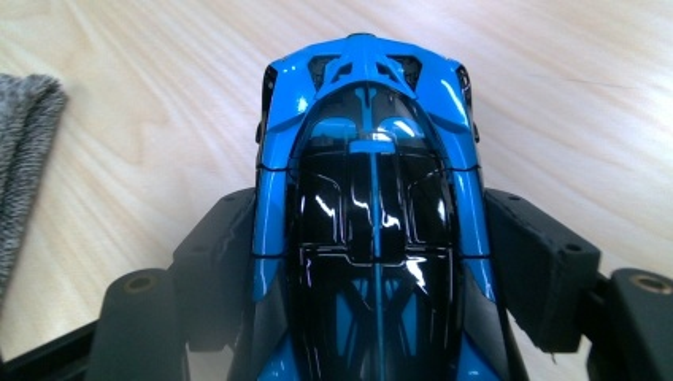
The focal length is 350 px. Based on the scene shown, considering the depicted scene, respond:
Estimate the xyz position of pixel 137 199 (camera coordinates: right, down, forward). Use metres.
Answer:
(-0.086, 0.004, 0.149)

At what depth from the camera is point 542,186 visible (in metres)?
0.139

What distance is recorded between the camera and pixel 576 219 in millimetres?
132

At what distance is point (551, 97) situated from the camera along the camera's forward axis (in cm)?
15.5

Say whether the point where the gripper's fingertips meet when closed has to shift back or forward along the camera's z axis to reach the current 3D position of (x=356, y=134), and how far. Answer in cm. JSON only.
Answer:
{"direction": "back", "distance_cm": 2.8}

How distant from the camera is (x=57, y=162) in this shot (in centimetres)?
15.9

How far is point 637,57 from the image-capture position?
0.526 feet

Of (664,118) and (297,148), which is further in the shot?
(664,118)

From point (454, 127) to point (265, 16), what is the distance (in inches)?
5.81

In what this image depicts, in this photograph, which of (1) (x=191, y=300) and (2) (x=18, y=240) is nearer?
(1) (x=191, y=300)

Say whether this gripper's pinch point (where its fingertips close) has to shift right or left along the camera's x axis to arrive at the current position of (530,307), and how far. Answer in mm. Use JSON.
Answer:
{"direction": "right", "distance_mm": 30}

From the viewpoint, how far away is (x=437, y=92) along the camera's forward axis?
0.087 metres

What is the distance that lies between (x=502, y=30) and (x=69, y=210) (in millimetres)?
220

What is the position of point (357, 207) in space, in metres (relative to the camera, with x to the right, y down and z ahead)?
(0.005, 0.004, 0.079)

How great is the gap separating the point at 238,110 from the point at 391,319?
0.127 m

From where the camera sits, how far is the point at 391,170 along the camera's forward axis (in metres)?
0.081

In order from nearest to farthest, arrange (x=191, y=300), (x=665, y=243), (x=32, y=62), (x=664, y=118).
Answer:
1. (x=191, y=300)
2. (x=665, y=243)
3. (x=664, y=118)
4. (x=32, y=62)

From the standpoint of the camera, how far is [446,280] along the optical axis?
0.074 m

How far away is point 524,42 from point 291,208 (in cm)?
15.6

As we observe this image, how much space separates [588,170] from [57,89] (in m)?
0.245

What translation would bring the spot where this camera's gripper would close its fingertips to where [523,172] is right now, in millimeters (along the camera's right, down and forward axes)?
(68, -14, 29)

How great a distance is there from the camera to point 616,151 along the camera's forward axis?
142mm

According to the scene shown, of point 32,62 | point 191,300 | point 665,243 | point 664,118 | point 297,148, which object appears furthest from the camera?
point 32,62

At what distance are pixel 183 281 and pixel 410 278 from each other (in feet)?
0.149

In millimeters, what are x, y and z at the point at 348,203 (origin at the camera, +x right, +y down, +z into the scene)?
(3, 3, 79)

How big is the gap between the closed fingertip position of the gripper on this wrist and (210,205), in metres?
0.070

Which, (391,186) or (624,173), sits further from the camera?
(624,173)
